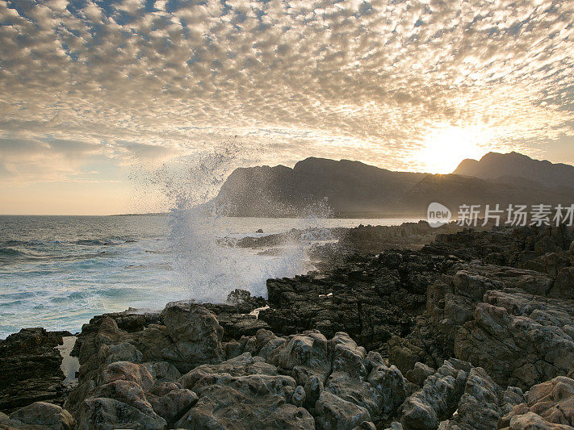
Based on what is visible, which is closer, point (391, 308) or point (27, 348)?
point (27, 348)

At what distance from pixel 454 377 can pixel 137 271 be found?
21.7m

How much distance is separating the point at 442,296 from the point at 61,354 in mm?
11302

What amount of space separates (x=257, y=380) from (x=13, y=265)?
30526 millimetres

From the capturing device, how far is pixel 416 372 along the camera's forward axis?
6.11 m

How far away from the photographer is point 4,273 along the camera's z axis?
71.5 ft

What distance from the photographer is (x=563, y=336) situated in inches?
247

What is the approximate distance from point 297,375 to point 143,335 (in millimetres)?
3683

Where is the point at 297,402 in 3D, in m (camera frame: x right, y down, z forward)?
(0.15, 2.68, 4.51)

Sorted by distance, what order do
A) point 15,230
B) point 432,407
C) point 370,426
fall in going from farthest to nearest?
point 15,230 → point 432,407 → point 370,426

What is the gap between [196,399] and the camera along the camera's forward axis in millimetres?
4271

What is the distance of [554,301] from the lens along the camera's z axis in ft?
27.6

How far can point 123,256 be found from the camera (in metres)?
30.3

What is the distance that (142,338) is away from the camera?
668cm

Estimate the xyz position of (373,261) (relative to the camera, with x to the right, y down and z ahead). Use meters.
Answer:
(5.55, 3.04, 20.47)

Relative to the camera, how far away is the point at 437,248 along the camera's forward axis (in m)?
20.7

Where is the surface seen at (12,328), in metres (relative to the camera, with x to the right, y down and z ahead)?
(-9.61, 4.00, 10.98)

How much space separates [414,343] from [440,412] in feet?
12.1

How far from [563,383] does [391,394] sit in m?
2.29

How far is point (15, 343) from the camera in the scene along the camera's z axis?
333 inches

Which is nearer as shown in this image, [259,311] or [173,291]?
[259,311]

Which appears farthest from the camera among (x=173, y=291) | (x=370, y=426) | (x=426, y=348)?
(x=173, y=291)

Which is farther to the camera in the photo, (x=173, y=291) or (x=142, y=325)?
(x=173, y=291)
